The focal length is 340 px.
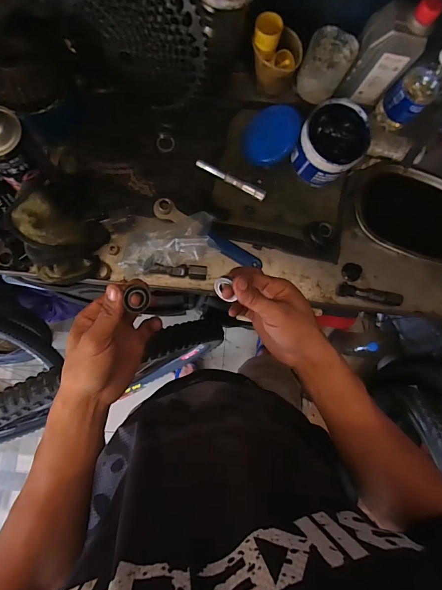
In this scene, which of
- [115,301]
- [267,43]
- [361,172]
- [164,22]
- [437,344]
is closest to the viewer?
[115,301]

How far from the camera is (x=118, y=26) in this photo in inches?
17.86

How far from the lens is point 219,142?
1.919 ft

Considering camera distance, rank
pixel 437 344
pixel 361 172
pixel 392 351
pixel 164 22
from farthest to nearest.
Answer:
1. pixel 392 351
2. pixel 437 344
3. pixel 361 172
4. pixel 164 22

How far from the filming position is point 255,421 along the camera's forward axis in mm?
435

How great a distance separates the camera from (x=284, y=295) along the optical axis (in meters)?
0.40

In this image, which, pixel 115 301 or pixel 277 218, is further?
pixel 277 218

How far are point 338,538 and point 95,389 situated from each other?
25.0cm

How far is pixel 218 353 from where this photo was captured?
139.0 cm

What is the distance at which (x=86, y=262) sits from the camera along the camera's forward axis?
523 millimetres

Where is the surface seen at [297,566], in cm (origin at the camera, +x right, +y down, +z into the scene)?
(4.4, 15.6, 19.7)

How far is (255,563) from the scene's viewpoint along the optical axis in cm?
20.5

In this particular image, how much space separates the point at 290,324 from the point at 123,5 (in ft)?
1.48

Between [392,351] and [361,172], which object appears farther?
[392,351]

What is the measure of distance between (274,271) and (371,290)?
16.2 cm

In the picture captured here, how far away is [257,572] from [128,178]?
53.5cm

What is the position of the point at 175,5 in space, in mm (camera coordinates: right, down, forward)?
(-58, -369, 443)

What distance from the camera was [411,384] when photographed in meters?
1.27

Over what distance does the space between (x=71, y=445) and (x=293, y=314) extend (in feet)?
0.88

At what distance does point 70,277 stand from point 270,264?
1.032 feet

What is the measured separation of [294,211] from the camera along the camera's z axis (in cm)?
57.9

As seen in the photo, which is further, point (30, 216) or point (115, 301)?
point (30, 216)

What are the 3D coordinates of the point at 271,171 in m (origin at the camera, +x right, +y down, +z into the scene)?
(0.086, -0.209, 0.586)
